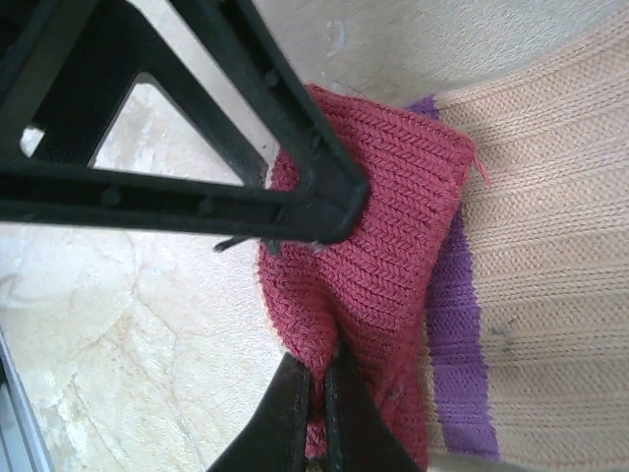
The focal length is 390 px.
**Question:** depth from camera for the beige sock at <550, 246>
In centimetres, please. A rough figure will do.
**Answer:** 9 centimetres

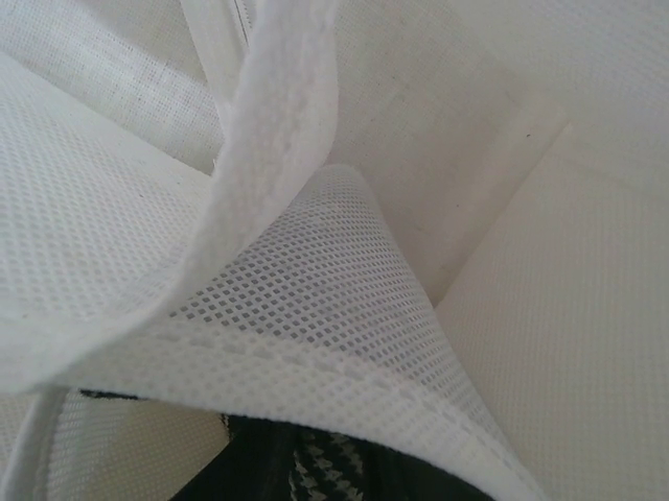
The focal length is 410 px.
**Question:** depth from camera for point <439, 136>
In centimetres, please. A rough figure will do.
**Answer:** 14 centimetres

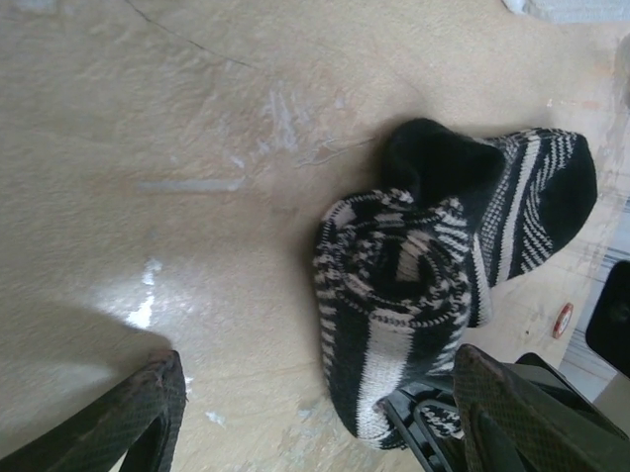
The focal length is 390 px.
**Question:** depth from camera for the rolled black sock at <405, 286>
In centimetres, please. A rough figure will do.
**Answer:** 10 centimetres

